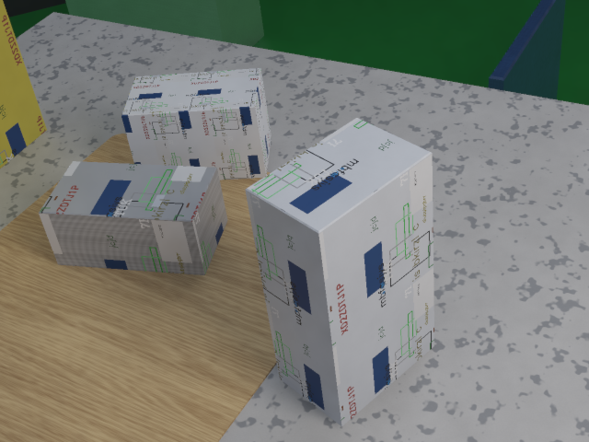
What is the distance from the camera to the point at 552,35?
2045mm

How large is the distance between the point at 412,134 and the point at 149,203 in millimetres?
268

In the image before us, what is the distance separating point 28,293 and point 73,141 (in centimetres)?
21.7

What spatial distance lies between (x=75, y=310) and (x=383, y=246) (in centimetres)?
28.4

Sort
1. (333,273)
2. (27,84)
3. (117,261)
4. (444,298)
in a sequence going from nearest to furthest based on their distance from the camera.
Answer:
(333,273)
(444,298)
(117,261)
(27,84)

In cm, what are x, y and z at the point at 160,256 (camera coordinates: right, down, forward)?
(-10.6, 2.8, 70.7)

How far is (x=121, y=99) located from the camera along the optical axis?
0.937 metres

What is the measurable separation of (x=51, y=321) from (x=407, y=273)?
11.46 inches

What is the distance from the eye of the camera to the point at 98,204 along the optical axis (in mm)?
702

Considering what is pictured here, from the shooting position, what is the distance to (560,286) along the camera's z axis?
66.2 centimetres

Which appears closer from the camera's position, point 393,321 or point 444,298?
point 393,321

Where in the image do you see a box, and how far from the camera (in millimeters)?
(135,216), 686 millimeters

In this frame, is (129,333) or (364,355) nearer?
(364,355)

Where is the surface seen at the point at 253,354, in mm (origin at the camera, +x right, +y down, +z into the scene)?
(-29, 96, 641)

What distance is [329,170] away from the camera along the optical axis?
520 millimetres

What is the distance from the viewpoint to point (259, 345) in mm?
647

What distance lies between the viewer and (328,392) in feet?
1.885

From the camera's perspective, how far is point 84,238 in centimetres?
71.3
